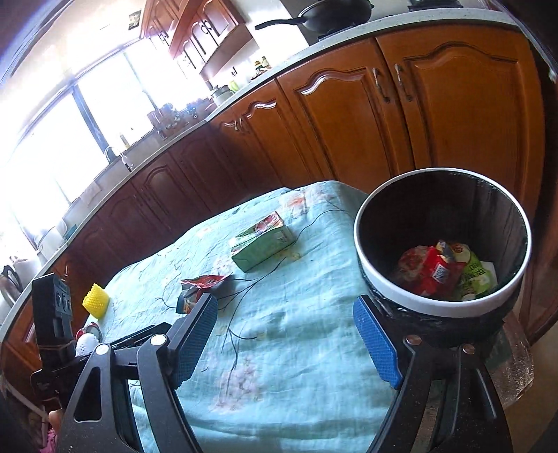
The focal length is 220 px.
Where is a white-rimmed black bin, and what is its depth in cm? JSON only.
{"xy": [425, 206], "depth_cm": 24.8}
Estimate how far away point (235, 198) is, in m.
1.644
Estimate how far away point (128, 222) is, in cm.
121.8
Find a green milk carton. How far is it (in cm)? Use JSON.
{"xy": [268, 236], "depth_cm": 28.1}
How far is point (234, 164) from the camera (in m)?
1.534
